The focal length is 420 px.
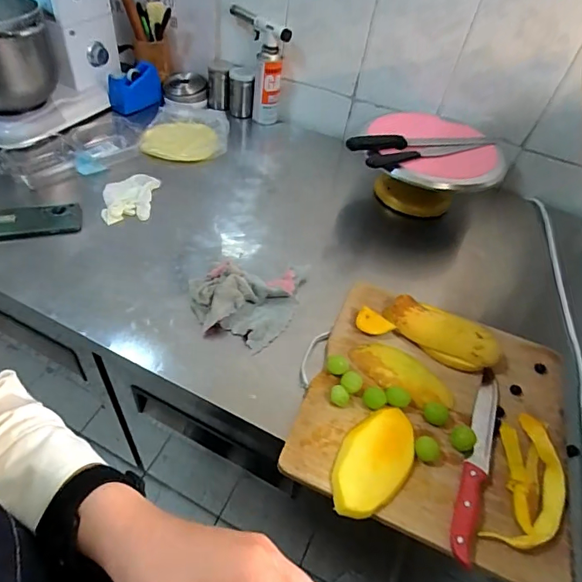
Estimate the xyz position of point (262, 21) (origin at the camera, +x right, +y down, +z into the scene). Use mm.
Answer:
(-67, -608, 944)

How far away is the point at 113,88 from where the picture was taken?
1.015 meters

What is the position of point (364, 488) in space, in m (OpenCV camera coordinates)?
(0.082, 0.225, 0.490)

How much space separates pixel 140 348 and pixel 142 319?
1.93 inches

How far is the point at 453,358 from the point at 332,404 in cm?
19.7

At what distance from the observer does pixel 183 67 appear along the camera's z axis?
1.218 meters

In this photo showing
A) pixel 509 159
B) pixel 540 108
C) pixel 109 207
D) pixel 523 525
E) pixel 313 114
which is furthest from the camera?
pixel 313 114

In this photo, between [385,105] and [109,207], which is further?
[385,105]

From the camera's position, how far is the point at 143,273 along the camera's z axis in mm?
720

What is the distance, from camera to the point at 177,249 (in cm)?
76.4

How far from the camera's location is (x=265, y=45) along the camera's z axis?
99.6 cm

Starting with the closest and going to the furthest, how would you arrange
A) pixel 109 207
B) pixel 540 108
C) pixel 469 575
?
pixel 469 575
pixel 109 207
pixel 540 108

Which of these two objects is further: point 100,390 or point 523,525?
point 100,390

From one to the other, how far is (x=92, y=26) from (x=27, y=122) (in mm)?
266

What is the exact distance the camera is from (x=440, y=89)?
3.113ft

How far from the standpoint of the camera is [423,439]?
1.779ft

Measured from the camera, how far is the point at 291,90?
1.047 m

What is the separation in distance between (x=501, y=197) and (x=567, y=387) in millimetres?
578

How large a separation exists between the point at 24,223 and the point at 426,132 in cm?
83.1

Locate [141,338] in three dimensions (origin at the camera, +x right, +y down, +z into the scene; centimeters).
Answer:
(-22.9, 7.2, 62.8)

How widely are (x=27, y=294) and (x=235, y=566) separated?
61.3 centimetres

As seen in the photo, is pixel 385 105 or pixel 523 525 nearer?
pixel 523 525

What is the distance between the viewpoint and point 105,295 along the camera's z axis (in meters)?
0.682
